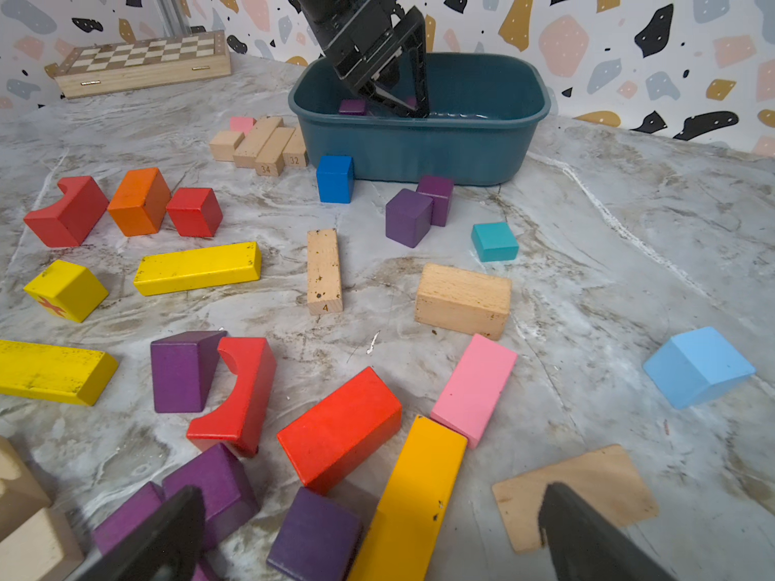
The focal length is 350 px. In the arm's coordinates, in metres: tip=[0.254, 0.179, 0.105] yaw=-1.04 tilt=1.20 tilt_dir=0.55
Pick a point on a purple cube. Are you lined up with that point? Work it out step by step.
Purple cube: at (311, 555)
Going straight down, the gripper lands at: (383, 554)
Gap right in the image ≈ -0.029 m
Gap up in the image ≈ -0.003 m
Image right, in the arm's axes = (cos(yaw), sin(yaw)) = (cos(-1.04), sin(-1.04)) = (0.506, -0.862)
Image up, in the arm's axes = (-sin(yaw), cos(yaw)) = (0.862, 0.506)
Move = gap right × image right + gap up × image up = -0.029 × (0.506, -0.862) + (-0.003) × (0.862, 0.506) = (-0.017, 0.023) m
Target = tip + move = (0.254, 0.179) + (-0.017, 0.023) = (0.237, 0.202) m
Distance to move = √((-0.017)² + 0.023²) = 0.029 m
Lined up (within 0.02 m)? 0.029 ≥ 0.02, so no
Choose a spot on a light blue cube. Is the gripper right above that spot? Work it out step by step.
Light blue cube: at (698, 366)
Going straight down, the gripper lands at: (383, 554)
Gap right in the image ≈ 0.170 m
Gap up in the image ≈ 0.078 m
Image right, in the arm's axes = (cos(yaw), sin(yaw)) = (cos(-1.04), sin(-1.04)) = (0.506, -0.862)
Image up, in the arm's axes = (-sin(yaw), cos(yaw)) = (0.862, 0.506)
Move = gap right × image right + gap up × image up = 0.170 × (0.506, -0.862) + 0.078 × (0.862, 0.506) = (0.153, -0.107) m
Target = tip + move = (0.254, 0.179) + (0.153, -0.107) = (0.407, 0.072) m
Distance to move = √(0.153² + (-0.107)²) = 0.187 m
Lined up (within 0.02 m)? 0.187 ≥ 0.02, so no
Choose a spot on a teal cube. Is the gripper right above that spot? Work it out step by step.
Teal cube: at (492, 238)
Going straight down, the gripper lands at: (383, 554)
Gap right in the image ≈ 0.089 m
Gap up in the image ≈ 0.198 m
Image right, in the arm's axes = (cos(yaw), sin(yaw)) = (cos(-1.04), sin(-1.04)) = (0.506, -0.862)
Image up, in the arm's axes = (-sin(yaw), cos(yaw)) = (0.862, 0.506)
Move = gap right × image right + gap up × image up = 0.089 × (0.506, -0.862) + 0.198 × (0.862, 0.506) = (0.216, 0.023) m
Target = tip + move = (0.254, 0.179) + (0.216, 0.023) = (0.470, 0.202) m
Distance to move = √(0.216² + 0.023²) = 0.217 m
Lined up (within 0.02 m)? 0.217 ≥ 0.02, so no
